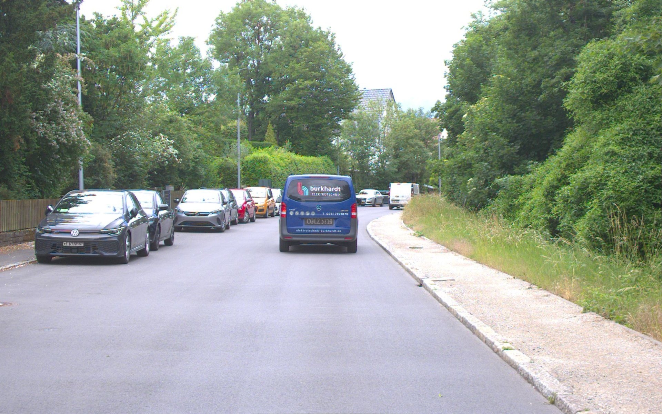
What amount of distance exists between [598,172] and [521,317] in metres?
12.8

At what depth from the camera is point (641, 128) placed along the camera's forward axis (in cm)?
2559

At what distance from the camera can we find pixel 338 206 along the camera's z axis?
27.0 meters

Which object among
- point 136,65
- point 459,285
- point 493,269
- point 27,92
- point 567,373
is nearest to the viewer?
point 567,373

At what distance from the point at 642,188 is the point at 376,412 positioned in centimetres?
1756

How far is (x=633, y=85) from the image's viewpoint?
2637 cm

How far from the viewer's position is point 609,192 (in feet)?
83.1

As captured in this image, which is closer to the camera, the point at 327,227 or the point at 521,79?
the point at 327,227

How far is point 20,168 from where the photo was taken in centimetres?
2752

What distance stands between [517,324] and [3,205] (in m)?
15.9

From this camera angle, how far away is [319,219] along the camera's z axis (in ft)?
88.6

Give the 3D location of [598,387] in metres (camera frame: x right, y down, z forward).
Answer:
(2.04, 1.39, 8.93)

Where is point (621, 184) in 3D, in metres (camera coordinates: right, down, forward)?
(6.15, -0.38, 24.78)

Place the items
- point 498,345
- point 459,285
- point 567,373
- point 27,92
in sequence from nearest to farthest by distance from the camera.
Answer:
1. point 567,373
2. point 498,345
3. point 459,285
4. point 27,92

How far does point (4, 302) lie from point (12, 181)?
13.8 metres

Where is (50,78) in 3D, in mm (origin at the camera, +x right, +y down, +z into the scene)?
(-6310, -2808, 26812)

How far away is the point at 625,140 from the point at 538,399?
1757 centimetres

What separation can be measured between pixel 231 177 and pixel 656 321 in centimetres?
6111

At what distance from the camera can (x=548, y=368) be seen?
9.93 m

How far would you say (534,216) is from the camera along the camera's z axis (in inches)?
1164

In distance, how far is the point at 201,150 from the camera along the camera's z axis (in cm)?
5440

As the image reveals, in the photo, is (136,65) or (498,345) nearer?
(498,345)

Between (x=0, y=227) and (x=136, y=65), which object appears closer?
(x=0, y=227)
